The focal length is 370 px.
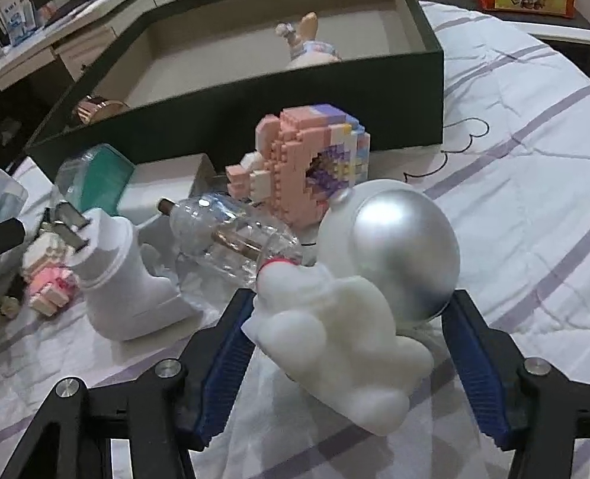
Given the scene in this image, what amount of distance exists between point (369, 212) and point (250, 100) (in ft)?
0.333

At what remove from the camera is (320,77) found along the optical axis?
153 mm

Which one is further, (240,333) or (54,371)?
(54,371)

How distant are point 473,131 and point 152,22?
362mm

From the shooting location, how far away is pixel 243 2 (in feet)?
1.051

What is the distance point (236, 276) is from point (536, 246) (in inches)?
5.00

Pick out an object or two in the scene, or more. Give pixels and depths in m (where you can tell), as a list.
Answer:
- clear glass bulb (232, 235)
- pink brick-built block model (309, 161): 0.142 m

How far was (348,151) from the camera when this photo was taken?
14.8cm

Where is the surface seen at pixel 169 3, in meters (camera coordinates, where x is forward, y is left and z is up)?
(0.326, 0.149, 0.252)

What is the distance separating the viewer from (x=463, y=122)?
0.181 m

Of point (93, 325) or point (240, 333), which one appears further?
point (93, 325)

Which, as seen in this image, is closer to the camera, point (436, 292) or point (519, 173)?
point (436, 292)

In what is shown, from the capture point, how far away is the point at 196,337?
0.303ft

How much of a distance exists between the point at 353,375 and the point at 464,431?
53 millimetres

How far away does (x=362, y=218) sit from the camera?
0.097 metres

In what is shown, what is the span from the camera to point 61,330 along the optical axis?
175 mm

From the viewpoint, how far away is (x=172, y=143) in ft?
0.637

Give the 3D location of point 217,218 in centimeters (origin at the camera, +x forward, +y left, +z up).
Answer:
(14.9, 3.2, 0.8)
